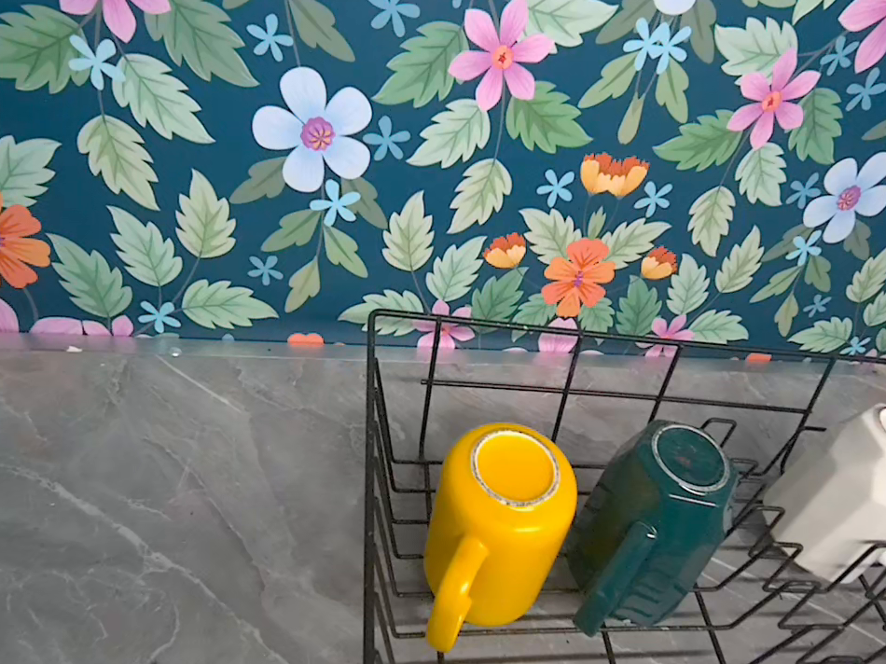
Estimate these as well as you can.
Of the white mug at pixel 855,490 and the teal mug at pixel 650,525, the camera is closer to the teal mug.
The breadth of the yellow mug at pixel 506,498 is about seven centimetres.
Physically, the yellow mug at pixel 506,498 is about twelve centimetres in length.
